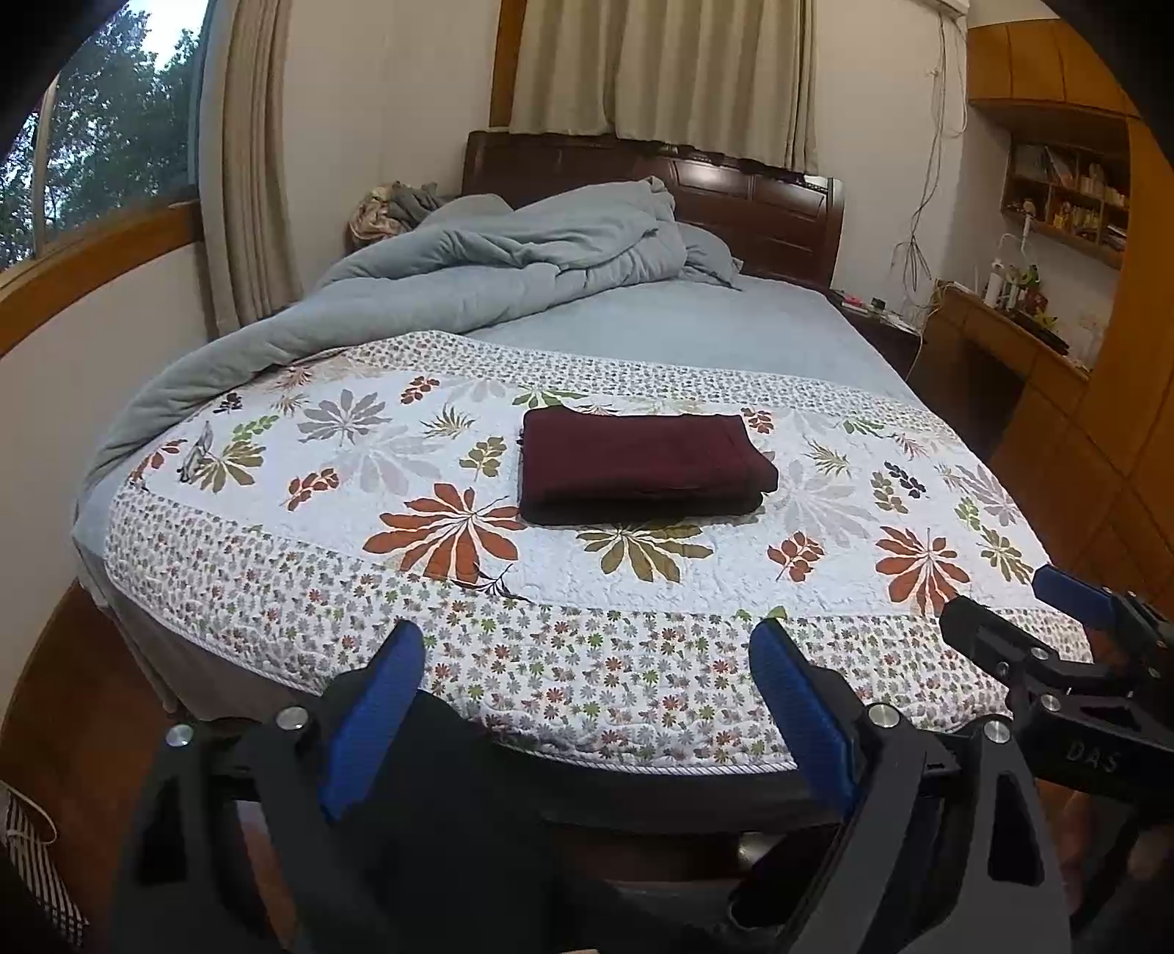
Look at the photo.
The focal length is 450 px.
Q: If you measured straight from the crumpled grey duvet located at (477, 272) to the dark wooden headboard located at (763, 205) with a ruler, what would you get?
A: 1470 millimetres
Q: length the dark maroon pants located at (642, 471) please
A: 322 millimetres
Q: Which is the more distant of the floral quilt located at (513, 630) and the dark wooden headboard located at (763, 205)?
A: The dark wooden headboard
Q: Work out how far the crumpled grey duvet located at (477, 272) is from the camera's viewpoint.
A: 1098 millimetres
